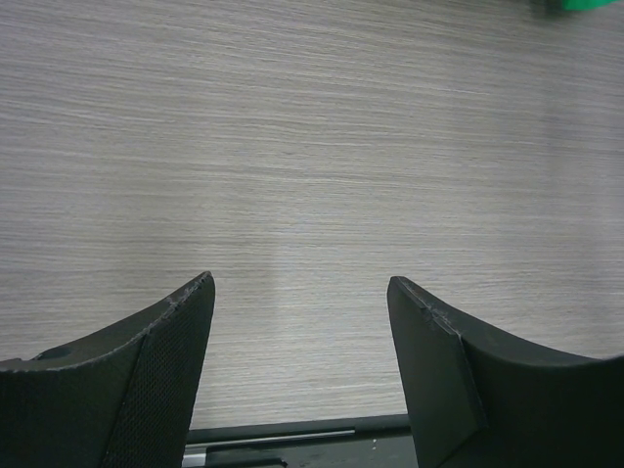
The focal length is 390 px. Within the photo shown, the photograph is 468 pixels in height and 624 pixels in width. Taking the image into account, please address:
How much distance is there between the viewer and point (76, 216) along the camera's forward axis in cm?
31.7

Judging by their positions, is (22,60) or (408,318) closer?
(408,318)

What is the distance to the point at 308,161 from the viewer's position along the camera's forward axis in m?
0.365

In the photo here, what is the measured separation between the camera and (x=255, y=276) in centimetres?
34.6

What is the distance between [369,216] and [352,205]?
0.066 feet

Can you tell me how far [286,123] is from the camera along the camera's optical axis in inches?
14.30

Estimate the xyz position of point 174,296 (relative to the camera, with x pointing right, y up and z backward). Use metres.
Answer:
(-0.043, -0.019, -0.120)

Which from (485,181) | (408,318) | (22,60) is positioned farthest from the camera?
(485,181)

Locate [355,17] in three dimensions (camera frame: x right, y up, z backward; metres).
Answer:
(0.044, 0.220, -0.387)

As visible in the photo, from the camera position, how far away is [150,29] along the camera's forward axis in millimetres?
342

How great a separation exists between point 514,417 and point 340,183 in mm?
318

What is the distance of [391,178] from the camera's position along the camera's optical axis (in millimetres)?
382

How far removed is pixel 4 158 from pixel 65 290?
117 mm

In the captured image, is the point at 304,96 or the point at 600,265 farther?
the point at 600,265

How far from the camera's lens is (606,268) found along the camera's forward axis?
432 millimetres

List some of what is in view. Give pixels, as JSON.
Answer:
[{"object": "green bin", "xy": [586, 5]}]

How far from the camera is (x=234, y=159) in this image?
1.148 feet

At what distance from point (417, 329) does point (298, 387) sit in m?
0.263
